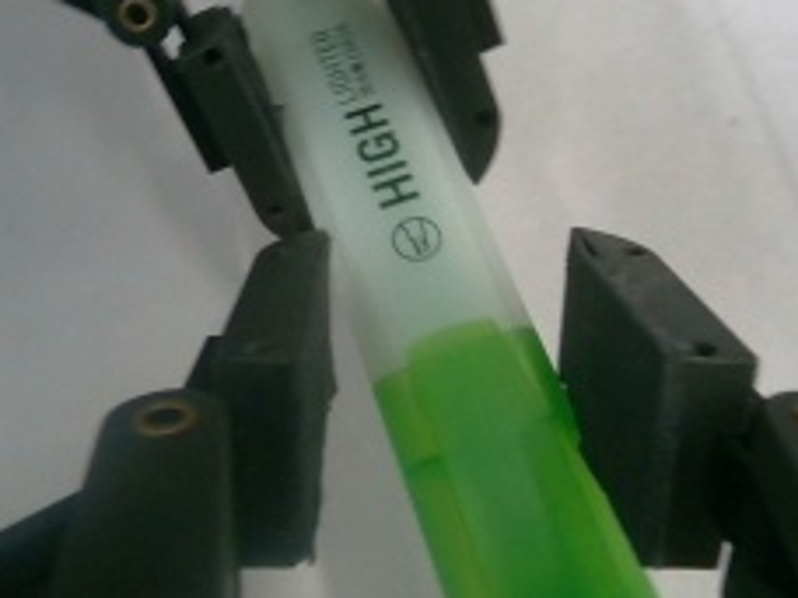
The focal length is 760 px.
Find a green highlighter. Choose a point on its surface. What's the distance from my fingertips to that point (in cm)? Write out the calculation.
Where the fingertips would meet: at (439, 309), depth ≈ 11.2 cm
Green highlighter: at (547, 592), depth ≈ 7.7 cm
Forward = object depth - fingertip depth = 7.7 - 11.2 = -3.5 cm
Right of the fingertips ≈ 0.8 cm
Down from the fingertips ≈ 2.6 cm
Distance = √(forward² + right² + down²) = √((-3.5)² + 0.8² + 2.6²) = 4.4 cm
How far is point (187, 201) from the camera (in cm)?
17.1
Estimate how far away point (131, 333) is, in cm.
15.9
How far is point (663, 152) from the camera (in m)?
0.177
